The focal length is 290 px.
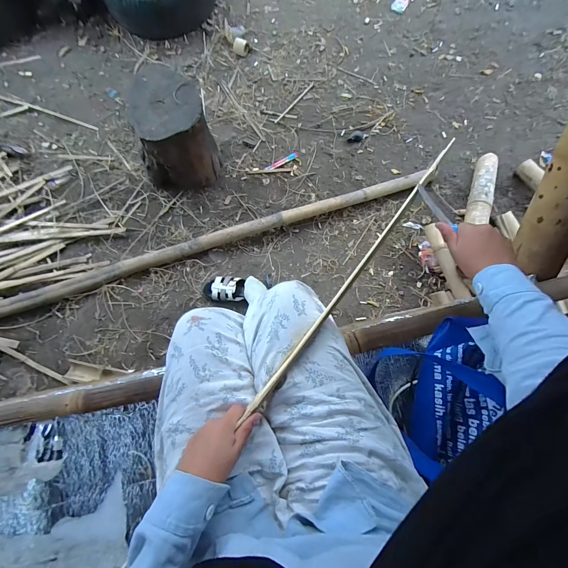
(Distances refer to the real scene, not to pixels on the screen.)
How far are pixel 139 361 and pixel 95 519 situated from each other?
62.1cm

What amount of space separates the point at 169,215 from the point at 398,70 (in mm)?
1279

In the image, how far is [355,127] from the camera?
1.327m

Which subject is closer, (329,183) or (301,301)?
(301,301)

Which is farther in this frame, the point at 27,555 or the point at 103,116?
the point at 103,116

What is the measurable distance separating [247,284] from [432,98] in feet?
4.042

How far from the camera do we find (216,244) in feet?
3.812

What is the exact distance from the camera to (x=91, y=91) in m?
1.421

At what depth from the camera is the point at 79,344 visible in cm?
108.5

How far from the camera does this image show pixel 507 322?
1.154 feet

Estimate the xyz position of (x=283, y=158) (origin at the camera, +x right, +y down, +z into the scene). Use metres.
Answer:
(-0.001, -0.579, 1.316)

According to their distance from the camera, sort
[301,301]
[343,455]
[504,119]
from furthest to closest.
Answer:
[504,119] → [301,301] → [343,455]

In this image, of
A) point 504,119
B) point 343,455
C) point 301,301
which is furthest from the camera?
point 504,119

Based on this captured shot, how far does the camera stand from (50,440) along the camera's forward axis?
0.529 m

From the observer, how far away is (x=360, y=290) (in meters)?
1.186

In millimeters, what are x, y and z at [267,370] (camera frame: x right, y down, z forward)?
(-25, 134, 442)

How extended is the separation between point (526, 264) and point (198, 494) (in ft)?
2.055

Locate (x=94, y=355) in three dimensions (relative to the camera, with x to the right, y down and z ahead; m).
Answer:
(-0.714, 0.270, 1.077)

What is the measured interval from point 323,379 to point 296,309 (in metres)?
0.115

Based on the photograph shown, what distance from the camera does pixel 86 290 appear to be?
1121 mm

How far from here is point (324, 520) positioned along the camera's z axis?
368 millimetres

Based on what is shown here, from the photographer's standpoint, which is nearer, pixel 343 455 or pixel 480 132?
pixel 343 455

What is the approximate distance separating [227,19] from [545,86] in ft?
5.021
